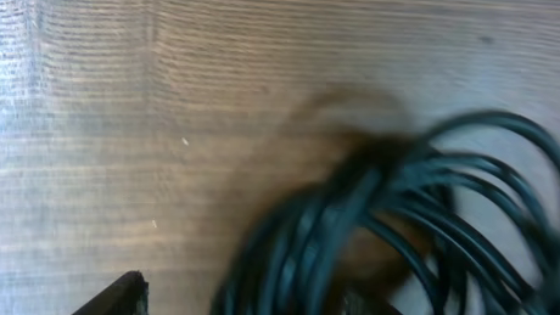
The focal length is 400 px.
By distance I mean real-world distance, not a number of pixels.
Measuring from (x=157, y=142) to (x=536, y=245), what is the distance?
149 millimetres

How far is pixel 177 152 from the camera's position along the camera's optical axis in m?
0.141

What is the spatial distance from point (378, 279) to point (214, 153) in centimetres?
9.0

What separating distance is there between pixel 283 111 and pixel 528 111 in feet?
0.357

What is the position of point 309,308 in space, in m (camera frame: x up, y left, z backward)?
(-0.053, -0.010, -0.139)

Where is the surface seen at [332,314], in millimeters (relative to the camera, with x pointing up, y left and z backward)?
(-66, -22, -169)

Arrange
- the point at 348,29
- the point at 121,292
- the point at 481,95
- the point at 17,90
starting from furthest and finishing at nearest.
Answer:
the point at 481,95
the point at 348,29
the point at 17,90
the point at 121,292

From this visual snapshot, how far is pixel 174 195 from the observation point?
0.144 meters

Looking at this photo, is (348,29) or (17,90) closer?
(17,90)

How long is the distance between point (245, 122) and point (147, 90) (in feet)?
0.119

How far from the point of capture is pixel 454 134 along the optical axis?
16.8 cm

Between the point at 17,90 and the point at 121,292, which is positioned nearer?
the point at 121,292

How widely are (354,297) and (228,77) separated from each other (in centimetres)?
8.7

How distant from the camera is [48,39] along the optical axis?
0.123 metres

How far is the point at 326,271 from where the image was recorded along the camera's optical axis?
0.139m

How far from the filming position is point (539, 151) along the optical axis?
18.2cm

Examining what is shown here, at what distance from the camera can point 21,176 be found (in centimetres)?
12.9

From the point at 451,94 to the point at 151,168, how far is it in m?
0.122

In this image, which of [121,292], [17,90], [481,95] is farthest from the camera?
[481,95]

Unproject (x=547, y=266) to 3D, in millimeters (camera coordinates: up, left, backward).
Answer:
(-42, -101, -157)

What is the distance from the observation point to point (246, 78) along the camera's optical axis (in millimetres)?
142

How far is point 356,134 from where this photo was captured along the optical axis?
0.517ft

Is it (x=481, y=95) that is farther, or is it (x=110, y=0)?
(x=481, y=95)
